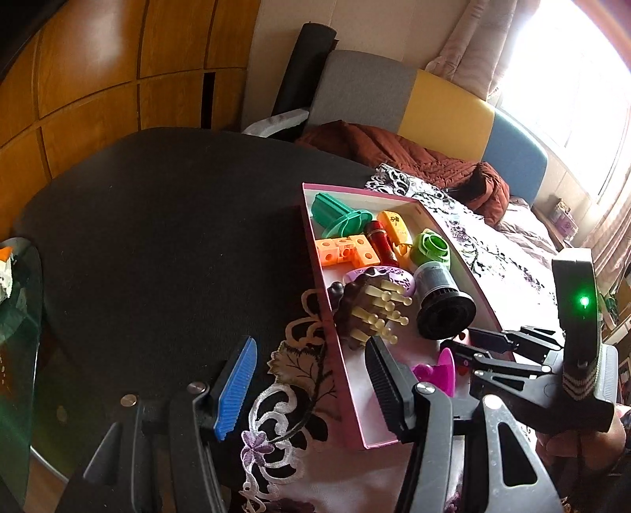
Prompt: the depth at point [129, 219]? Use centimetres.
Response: ~24.6 cm

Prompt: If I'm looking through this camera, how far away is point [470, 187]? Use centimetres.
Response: ~61.5 cm

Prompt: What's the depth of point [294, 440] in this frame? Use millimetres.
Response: ~134 mm

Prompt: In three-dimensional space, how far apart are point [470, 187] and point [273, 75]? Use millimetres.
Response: ~1149 mm

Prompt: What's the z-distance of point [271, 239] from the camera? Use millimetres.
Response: ~262 mm

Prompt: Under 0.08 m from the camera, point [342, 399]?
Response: no

